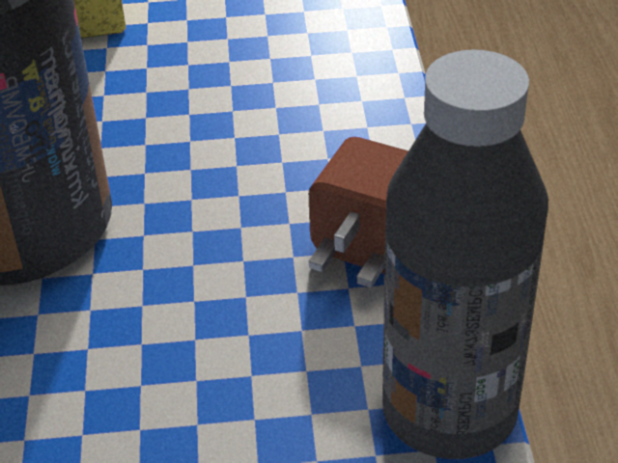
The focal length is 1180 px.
Distance between the spot at (565, 220) and the plug seen at (352, 206) please
=> approximately 139.3 cm
distance from camera to the spot at (70, 197)?
=> approximately 48.0 cm
What's the depth to the plug seen at (352, 206)?
=> approximately 47.7 cm
Distance of the bottle seen at (463, 260) from the lens?
=> approximately 35.9 cm
Tell me: the spot at (565, 220) or the spot at (408, 316), which is nearer the camera?
=> the spot at (408, 316)
Estimate the distance between the camera and the spot at (295, 167).
=> approximately 55.1 cm
